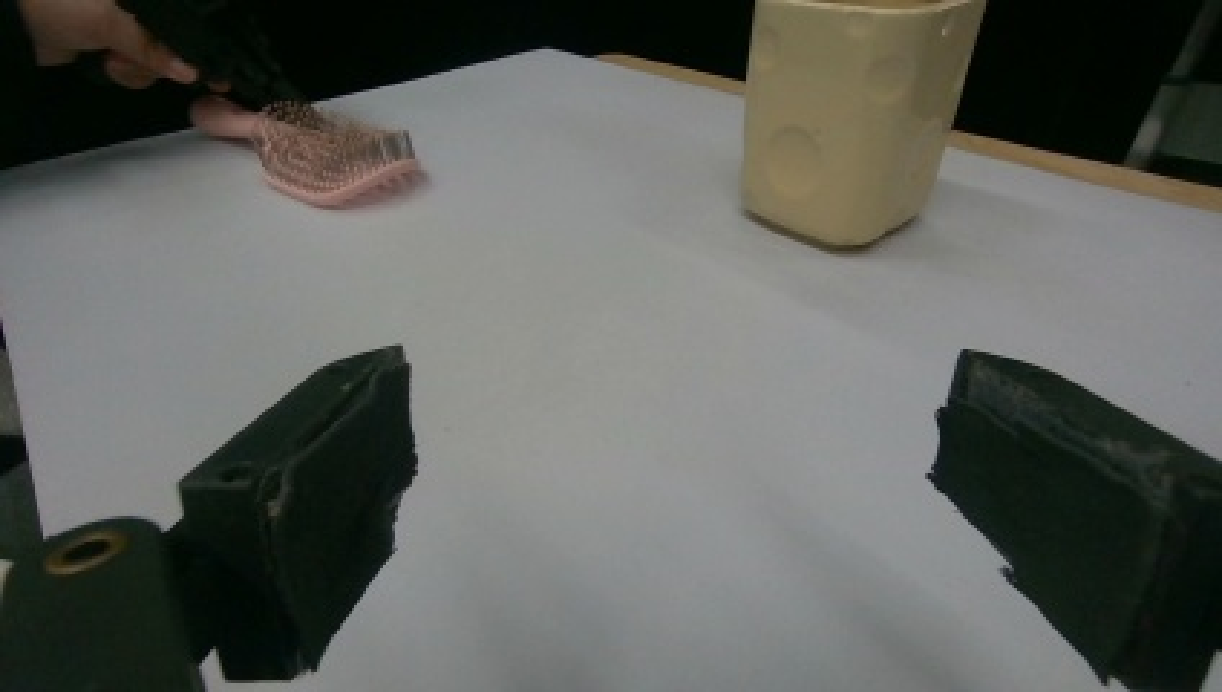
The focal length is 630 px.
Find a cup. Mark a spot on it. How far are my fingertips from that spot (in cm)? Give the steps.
Where the fingertips would meet: pixel (659, 381), depth ≈ 11.2 cm
Cup: pixel (860, 61), depth ≈ 25.7 cm
Forward = object depth - fingertip depth = 25.7 - 11.2 = 14.5 cm
Right of the fingertips ≈ 9.4 cm
Down from the fingertips ≈ -12.3 cm
Total distance = √(forward² + right² + down²) = √(14.5² + 9.4² + (-12.3)²) = 21.2 cm
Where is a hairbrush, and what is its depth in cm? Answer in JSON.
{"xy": [332, 160], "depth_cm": 37.7}
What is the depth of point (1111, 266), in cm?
29.4
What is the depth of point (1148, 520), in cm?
6.0
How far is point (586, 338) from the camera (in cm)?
26.4
